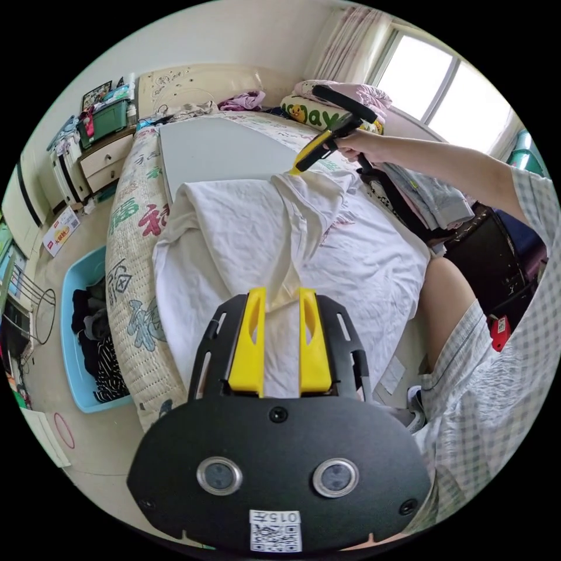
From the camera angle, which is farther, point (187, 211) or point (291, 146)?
point (291, 146)

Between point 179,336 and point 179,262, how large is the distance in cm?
12.5

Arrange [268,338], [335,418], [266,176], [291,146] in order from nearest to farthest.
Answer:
1. [335,418]
2. [268,338]
3. [266,176]
4. [291,146]

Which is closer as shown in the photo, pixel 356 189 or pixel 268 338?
pixel 268 338

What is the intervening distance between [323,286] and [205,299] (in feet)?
0.632

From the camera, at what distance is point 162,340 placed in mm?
188

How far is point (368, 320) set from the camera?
10.52 inches

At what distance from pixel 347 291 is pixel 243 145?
0.699m

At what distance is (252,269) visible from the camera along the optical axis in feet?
0.832

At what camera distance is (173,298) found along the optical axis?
0.216 metres

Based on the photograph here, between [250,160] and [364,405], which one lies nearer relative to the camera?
[364,405]

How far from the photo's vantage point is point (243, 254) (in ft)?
0.840

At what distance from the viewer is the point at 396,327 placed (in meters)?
0.285

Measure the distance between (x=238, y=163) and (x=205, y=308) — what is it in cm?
46.9

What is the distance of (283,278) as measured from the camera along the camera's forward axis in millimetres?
258

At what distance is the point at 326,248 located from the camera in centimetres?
32.2

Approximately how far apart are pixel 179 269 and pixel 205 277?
51mm

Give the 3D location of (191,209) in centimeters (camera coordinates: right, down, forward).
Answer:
(-16.9, -14.4, 26.2)

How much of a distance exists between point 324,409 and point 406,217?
765 mm

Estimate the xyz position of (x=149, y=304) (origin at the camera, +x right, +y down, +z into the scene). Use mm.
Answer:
(-210, 30, 210)

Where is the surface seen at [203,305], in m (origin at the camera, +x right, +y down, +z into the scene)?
(-0.115, 0.029, 0.223)

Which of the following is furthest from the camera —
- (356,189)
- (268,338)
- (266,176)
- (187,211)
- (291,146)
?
(291,146)

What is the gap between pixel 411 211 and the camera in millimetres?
513
